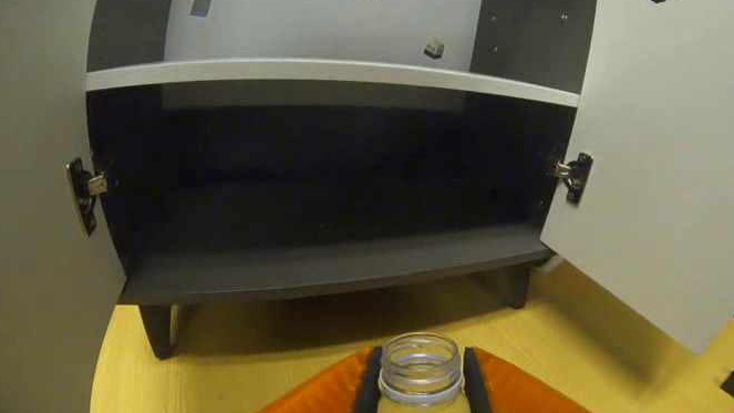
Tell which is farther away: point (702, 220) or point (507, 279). point (507, 279)
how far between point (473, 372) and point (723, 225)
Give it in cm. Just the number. 25.2
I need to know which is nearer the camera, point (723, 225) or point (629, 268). point (723, 225)
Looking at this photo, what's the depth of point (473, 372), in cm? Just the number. 12.1
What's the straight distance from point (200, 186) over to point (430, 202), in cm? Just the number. 33.3
